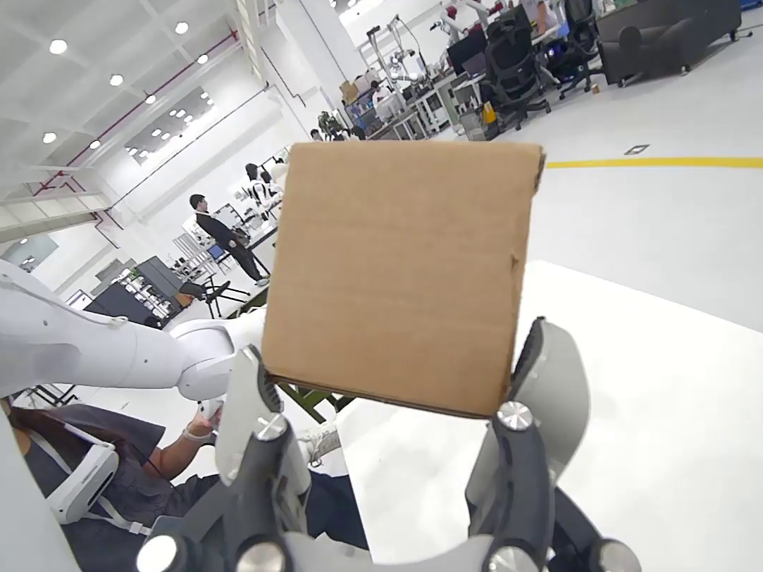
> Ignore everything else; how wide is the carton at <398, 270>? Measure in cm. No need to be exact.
around 8 centimetres
